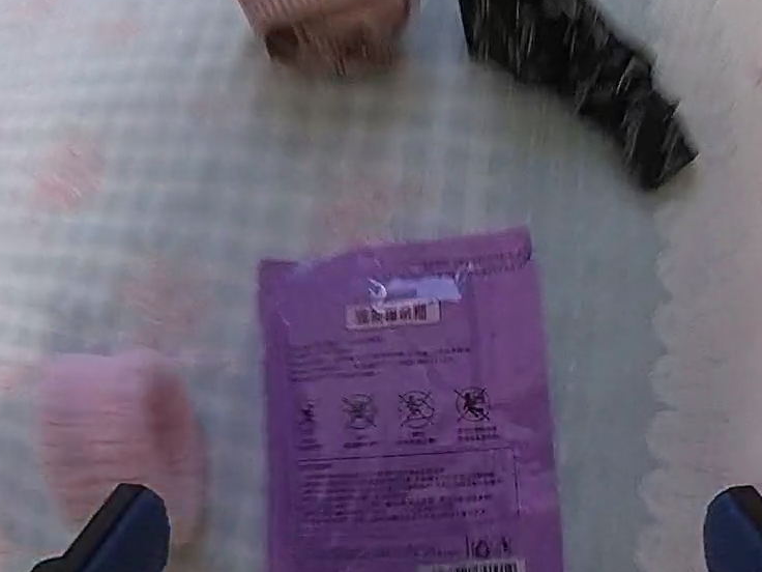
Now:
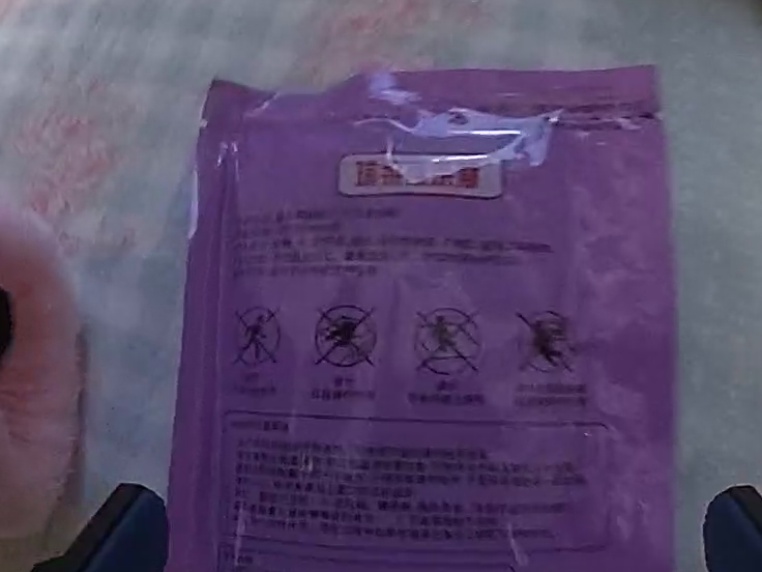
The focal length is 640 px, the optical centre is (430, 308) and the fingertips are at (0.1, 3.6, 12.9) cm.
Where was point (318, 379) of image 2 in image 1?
[346, 437]
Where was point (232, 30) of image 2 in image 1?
[265, 220]
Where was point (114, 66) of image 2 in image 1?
[188, 246]
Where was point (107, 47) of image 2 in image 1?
[179, 231]
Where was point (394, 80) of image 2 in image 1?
[371, 252]
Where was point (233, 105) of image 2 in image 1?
[275, 275]
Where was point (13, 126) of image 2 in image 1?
[123, 289]
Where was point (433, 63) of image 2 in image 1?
[393, 237]
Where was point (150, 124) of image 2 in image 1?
[222, 289]
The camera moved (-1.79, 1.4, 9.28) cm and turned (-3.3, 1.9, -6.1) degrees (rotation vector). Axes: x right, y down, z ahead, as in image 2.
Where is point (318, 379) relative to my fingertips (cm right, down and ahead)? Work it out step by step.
Same point in image 1: (346, 437)
Lens distortion: too large to triangulate
Depth ≈ 11.9 cm
Right of the camera = (x − centre x) × depth ÷ focal length = (318 − 430) × 11.9 ÷ 640 = -2.1 cm
Down from the camera = (y − centre y) × depth ÷ focal length = (379 − 308) × 11.9 ÷ 640 = 1.3 cm
Offset = (right, down, depth) − fingertips = (-2.1, 1.3, 11.9) − (0.1, 3.6, 12.9) = (-2.2, -2.3, -1.0) cm
Is that point where the fingertips would close? no
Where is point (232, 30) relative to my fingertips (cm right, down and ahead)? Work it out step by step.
Same point in image 1: (265, 220)
Lens distortion: too large to triangulate
Depth ≈ 14.2 cm
Right of the camera ≈ -4.9 cm
Down from the camera ≈ -6.9 cm
Offset = (right, down, depth) − fingertips = (-4.9, -6.9, 14.2) − (0.1, 3.6, 12.9) = (-5.0, -10.5, 1.3) cm
Is that point where the fingertips would close? no
